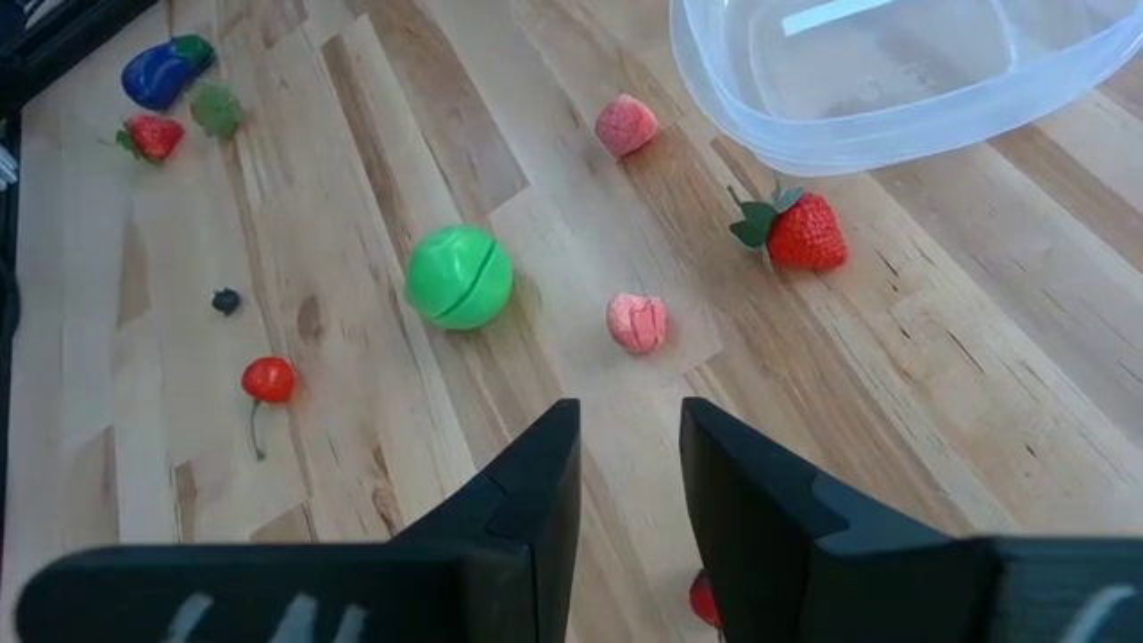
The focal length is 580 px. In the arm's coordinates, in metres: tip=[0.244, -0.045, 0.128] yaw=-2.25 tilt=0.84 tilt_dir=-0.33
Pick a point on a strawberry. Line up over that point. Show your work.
Strawberry: pixel (797, 233)
Spot straight below the gripper: (735, 505)
Offset right in the picture ≈ 0.038 m
Offset up in the picture ≈ 0.101 m
Picture right, in the arm's axes = (cos(yaw), sin(yaw)) = (cos(-2.25), sin(-2.25)) = (-0.628, -0.778)
Picture up, in the arm's axes = (-sin(yaw), cos(yaw)) = (0.778, -0.628)
Move = offset right × picture right + offset up × picture up = 0.038 × (-0.628, -0.778) + 0.101 × (0.778, -0.628) = (0.055, -0.093) m
Goal = tip + move = (0.244, -0.045) + (0.055, -0.093) = (0.299, -0.138) m
Distance to move = √(0.055² + (-0.093)²) = 0.108 m
Lined up to begin with (within 0.02 m)? 0.108 ≥ 0.02, so no
